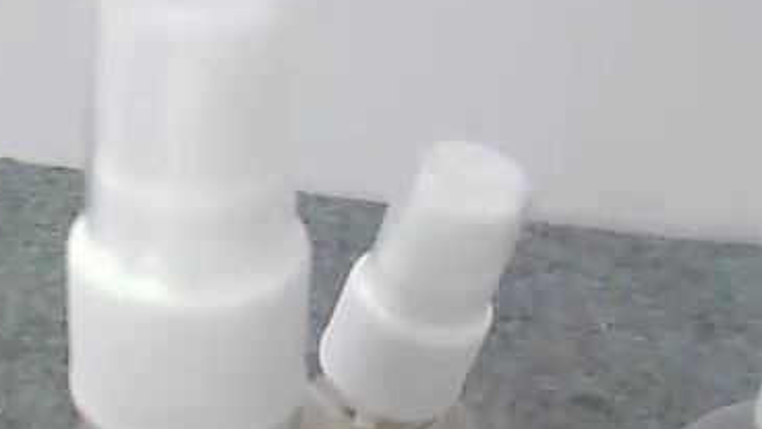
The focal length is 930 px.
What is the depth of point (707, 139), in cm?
35.2
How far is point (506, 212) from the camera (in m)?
0.130
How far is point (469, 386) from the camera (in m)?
0.314
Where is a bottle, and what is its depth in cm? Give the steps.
Pixel: (411, 322)
Edge pixels: (335, 313), (485, 333)
Apparent size = √((485 - 335)² + (333 - 313)²) = 151 px
True size ≈ 2.4 cm
Depth = focal length × true size / apparent size = 930 × 2.4 / 151 = 14.8 cm
